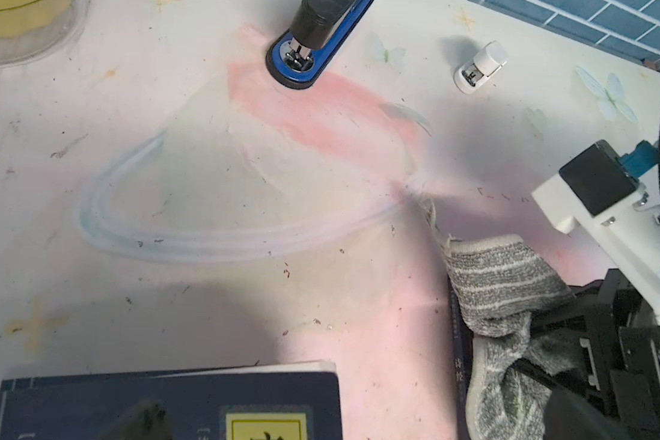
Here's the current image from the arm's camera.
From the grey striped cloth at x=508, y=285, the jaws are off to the left as seen in the photo.
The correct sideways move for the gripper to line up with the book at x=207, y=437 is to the left.
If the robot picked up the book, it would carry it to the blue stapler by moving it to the right in the frame.
